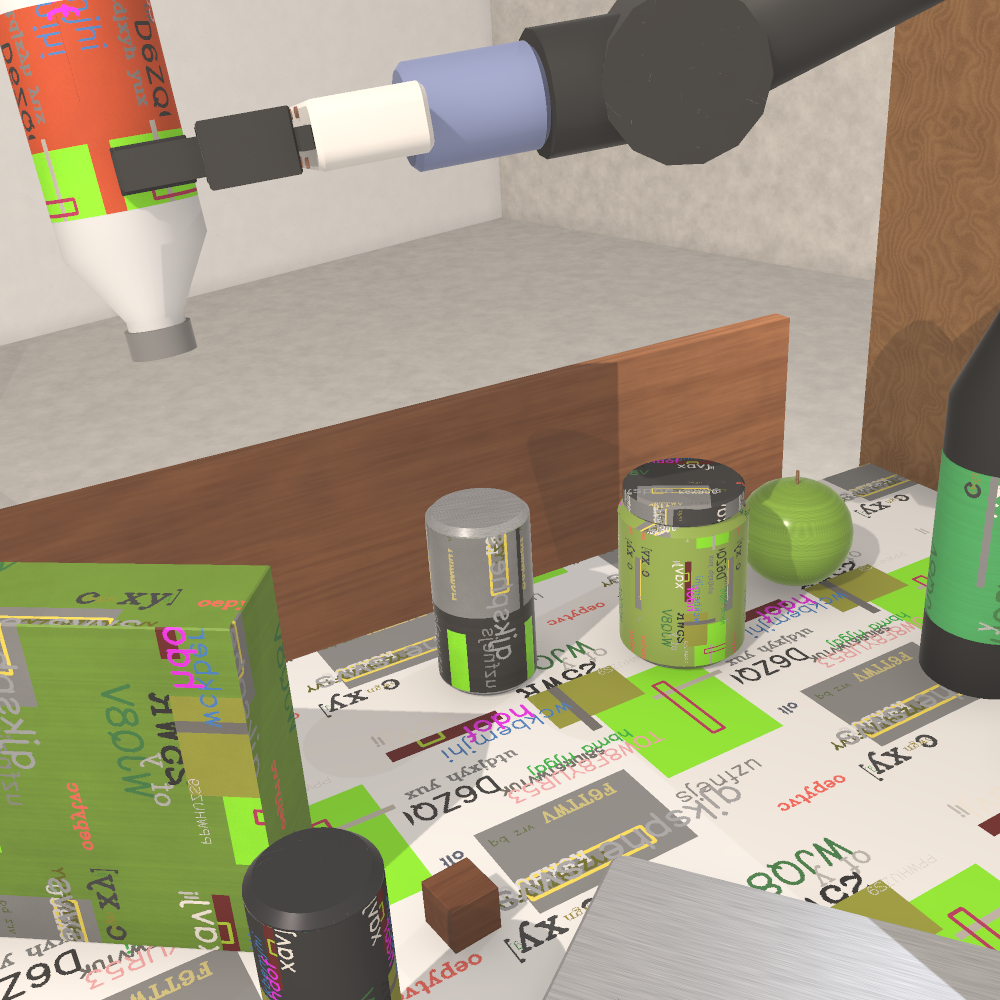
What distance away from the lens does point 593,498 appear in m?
1.077

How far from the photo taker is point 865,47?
3.584 metres

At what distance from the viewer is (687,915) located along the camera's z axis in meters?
0.567

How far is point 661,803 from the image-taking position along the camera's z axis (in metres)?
0.659

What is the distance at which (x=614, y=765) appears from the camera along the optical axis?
2.268 ft

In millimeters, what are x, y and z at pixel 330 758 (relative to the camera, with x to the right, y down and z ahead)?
(-103, 157, 712)

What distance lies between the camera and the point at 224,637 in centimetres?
49.6

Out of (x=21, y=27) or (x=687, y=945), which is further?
(x=687, y=945)

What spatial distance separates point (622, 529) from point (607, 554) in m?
0.169

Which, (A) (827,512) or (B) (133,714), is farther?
(A) (827,512)

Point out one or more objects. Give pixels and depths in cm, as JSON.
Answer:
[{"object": "bottle", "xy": [72, 125], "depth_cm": 47.7}, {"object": "cube", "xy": [461, 904], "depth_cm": 56.1}]

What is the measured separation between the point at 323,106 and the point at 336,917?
309mm

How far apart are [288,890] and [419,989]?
156mm

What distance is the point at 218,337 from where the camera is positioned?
3.669 meters

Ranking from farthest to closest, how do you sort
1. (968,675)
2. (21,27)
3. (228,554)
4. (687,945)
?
1. (228,554)
2. (968,675)
3. (687,945)
4. (21,27)

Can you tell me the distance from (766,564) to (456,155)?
0.423 m

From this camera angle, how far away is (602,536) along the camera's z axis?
1099mm

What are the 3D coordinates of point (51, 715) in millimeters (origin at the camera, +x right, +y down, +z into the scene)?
(-201, 97, 527)
